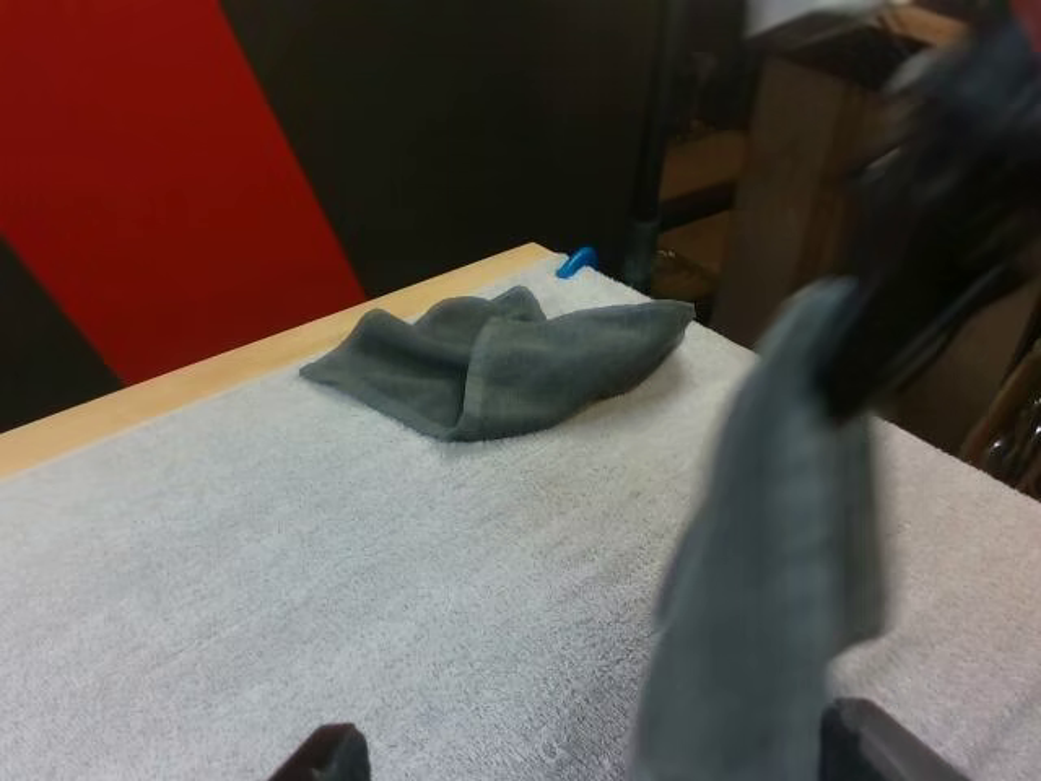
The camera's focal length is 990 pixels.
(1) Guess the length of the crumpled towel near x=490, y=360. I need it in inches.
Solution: 10.0 inches
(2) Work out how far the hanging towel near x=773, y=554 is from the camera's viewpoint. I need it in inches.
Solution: 11.8 inches
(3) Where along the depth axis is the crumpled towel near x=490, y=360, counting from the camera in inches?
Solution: 26.7 inches
